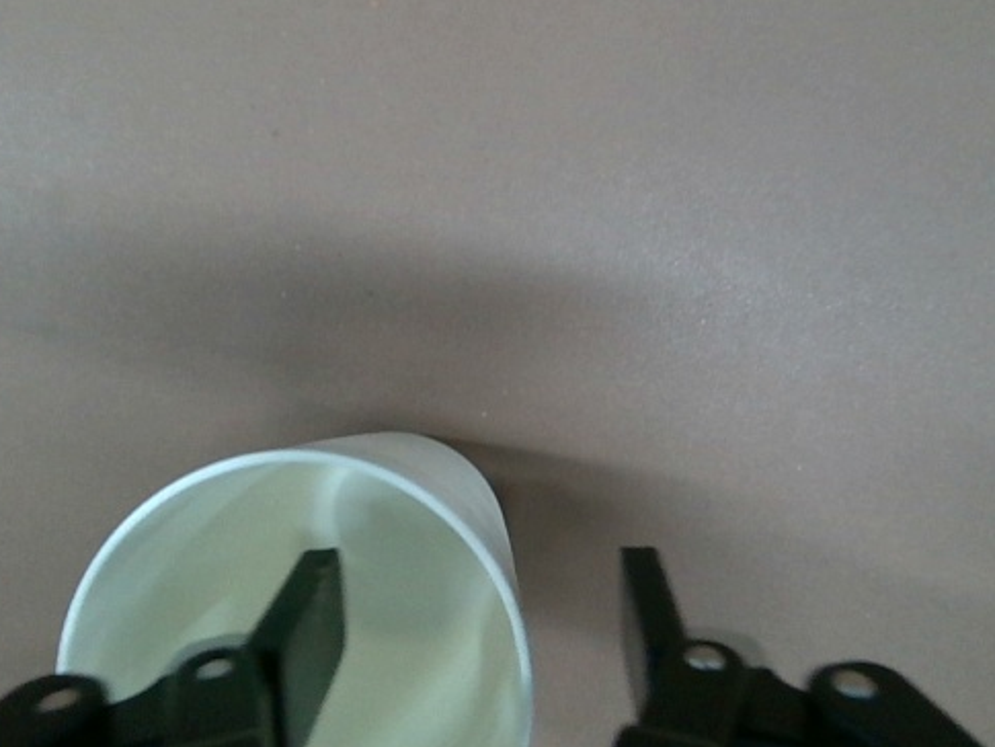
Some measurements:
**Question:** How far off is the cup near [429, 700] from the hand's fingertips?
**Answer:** 42 millimeters away.

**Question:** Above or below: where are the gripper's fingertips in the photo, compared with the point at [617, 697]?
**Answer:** The gripper's fingertips appear above the point at [617, 697] in the photo.

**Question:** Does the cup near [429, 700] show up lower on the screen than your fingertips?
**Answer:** Yes.

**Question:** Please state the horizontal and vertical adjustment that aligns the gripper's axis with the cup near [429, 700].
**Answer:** Move the gripper 13 millimeters to the left and 37 millimeters down.

